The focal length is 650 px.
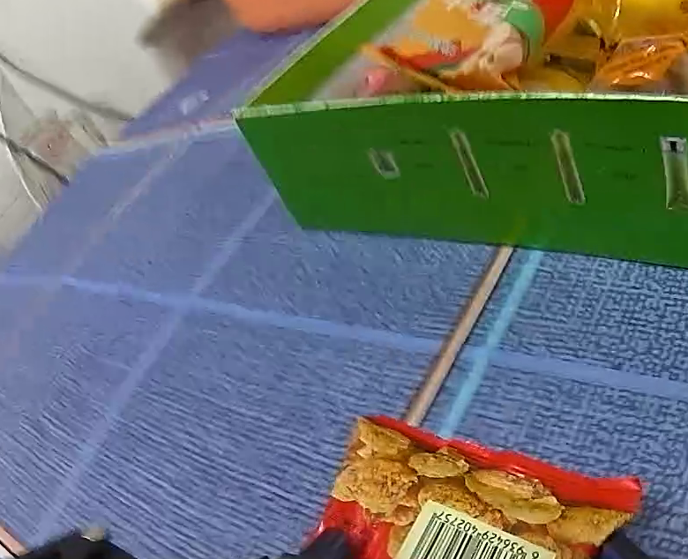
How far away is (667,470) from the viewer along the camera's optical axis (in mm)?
155

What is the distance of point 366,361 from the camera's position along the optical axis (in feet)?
0.773

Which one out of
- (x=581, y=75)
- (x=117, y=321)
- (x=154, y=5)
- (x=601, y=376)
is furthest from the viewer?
(x=154, y=5)

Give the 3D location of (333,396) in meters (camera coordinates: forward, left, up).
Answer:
(0.230, 0.004, -0.041)

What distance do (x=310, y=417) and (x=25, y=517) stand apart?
6.16 inches

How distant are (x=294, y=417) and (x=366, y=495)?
0.095 metres

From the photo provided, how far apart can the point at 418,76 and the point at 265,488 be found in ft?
0.514

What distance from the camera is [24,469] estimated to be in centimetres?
29.4

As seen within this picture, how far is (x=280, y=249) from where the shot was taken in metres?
0.315

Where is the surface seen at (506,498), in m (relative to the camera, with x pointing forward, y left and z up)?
(0.128, -0.033, -0.045)

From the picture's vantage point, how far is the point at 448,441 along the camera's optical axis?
0.469 feet

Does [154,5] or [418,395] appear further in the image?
[154,5]

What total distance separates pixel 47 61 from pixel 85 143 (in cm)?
17.1

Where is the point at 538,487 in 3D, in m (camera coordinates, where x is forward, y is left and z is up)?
(0.128, -0.040, -0.043)

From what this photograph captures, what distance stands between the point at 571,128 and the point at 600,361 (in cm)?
7.2

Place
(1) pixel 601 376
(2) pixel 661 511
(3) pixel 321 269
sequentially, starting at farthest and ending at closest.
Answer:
(3) pixel 321 269 → (1) pixel 601 376 → (2) pixel 661 511

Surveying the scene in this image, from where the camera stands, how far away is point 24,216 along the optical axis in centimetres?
107.5

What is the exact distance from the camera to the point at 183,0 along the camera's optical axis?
0.701 meters

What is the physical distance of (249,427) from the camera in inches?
9.43

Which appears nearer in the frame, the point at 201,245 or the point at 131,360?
the point at 131,360

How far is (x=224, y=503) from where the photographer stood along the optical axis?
0.219 m

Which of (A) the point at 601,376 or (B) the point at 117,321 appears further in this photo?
(B) the point at 117,321

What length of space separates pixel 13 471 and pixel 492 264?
253mm
